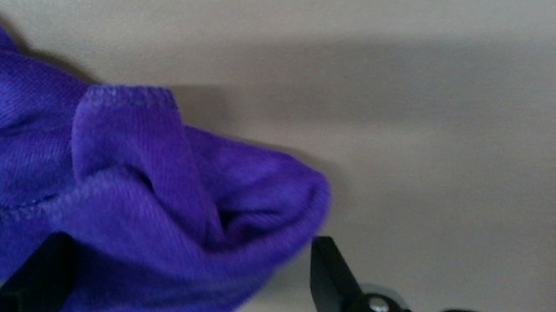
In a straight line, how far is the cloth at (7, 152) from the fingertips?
79mm
